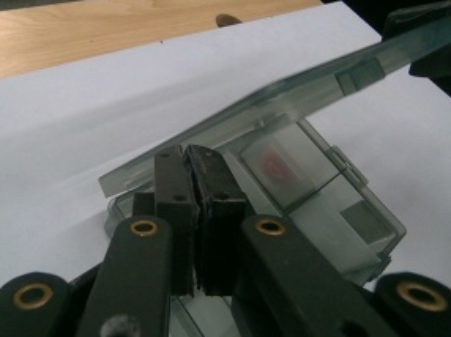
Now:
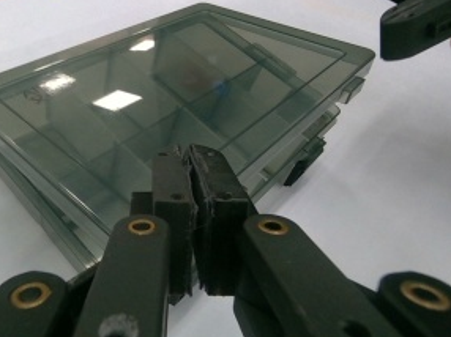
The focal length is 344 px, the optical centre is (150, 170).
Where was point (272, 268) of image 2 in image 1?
on the gripper
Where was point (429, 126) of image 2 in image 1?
out of view
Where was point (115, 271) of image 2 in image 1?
on the gripper
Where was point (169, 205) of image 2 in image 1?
on the gripper
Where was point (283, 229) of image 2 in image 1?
on the gripper
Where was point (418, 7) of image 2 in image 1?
moved
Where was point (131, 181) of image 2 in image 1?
hidden
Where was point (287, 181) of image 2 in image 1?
hidden
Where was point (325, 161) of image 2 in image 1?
hidden
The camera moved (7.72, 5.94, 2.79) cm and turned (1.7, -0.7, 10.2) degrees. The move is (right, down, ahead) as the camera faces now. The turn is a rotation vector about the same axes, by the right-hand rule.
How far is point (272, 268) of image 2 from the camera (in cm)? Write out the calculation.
Same point in image 1: it moves with the camera, so can't triangulate
Depth ~ 6.0 cm
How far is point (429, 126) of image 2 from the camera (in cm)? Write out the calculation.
Same point in image 1: out of view, so can't triangulate
Depth ~ 31.4 cm
